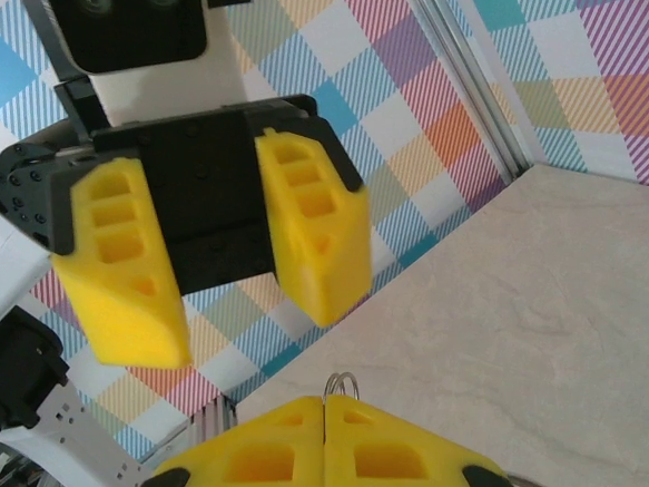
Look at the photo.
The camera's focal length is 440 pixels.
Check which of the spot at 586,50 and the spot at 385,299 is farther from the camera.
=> The spot at 385,299.
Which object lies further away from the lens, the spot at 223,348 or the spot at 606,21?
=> The spot at 223,348.
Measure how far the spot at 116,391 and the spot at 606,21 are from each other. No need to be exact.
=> 92 cm.
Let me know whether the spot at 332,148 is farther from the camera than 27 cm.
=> No.
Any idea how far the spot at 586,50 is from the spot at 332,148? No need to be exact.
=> 55 cm.
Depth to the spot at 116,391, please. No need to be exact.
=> 79 cm.
